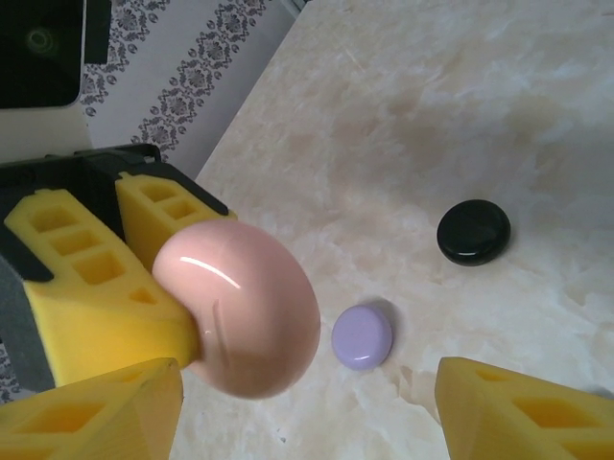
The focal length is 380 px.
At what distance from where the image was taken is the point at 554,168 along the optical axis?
0.851 feet

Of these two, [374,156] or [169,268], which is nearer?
[169,268]

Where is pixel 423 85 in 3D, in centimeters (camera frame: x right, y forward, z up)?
(11.8, 38.0, 15.0)

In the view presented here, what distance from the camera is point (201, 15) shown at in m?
0.640

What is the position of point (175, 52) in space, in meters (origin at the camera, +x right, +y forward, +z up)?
(-0.223, 0.633, 0.308)

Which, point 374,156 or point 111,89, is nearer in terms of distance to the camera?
point 374,156

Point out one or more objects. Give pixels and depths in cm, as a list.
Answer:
- glossy round black case [474, 232]: 25.6 cm

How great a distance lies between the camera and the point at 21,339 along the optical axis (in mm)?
98

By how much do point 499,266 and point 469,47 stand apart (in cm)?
23.1

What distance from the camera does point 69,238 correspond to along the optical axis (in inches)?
3.94

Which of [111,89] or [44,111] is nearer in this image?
[44,111]

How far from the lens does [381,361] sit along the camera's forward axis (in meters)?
0.272

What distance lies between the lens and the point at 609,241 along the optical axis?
220mm

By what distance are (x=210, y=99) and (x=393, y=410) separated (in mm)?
616

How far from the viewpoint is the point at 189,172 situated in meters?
0.708

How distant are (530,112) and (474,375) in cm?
28.1

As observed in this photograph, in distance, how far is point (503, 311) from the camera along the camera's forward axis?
0.241 meters

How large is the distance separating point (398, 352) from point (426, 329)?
0.027 m
